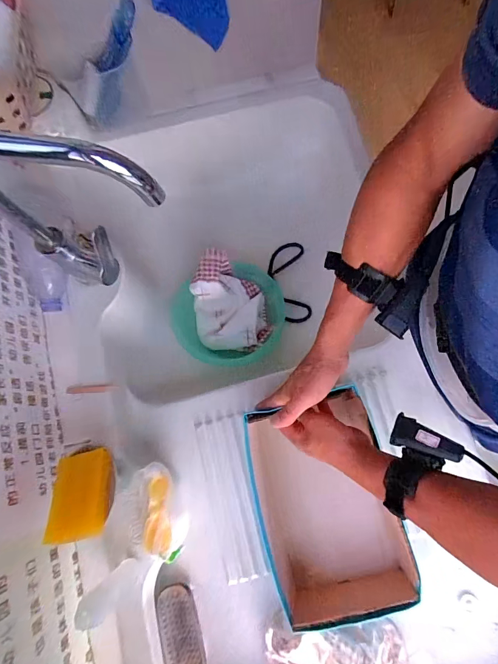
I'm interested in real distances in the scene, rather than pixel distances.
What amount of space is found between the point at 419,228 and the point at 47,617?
2.077ft

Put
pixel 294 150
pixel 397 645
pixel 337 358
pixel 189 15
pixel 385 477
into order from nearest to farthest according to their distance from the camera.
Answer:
pixel 385 477 < pixel 337 358 < pixel 397 645 < pixel 189 15 < pixel 294 150

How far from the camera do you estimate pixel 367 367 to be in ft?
1.899

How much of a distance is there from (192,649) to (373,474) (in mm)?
408

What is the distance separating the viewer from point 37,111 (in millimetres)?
641

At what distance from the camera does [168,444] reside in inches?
23.84

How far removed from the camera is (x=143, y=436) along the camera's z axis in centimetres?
60.2

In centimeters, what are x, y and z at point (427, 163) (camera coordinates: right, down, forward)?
(16.4, -15.3, 31.2)

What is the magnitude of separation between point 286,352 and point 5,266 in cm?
49.8

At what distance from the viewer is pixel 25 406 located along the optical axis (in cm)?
52.5

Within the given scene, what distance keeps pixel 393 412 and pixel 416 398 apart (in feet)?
0.141

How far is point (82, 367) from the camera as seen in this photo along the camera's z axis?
0.616 m

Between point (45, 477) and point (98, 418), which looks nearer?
point (45, 477)

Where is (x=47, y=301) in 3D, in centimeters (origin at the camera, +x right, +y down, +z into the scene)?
(-32.9, -5.0, 61.9)

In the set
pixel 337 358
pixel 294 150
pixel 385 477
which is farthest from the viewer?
pixel 294 150

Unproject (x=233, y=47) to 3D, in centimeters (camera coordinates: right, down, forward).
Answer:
(-2.3, -50.8, 65.4)

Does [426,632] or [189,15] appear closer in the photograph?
[426,632]

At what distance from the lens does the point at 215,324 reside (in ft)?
2.421

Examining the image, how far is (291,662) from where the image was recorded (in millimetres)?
471

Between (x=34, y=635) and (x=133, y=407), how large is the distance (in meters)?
0.301

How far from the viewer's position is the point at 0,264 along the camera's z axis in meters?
0.575

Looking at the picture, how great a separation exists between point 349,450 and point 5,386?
45.9cm

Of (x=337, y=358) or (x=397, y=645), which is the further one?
(x=397, y=645)
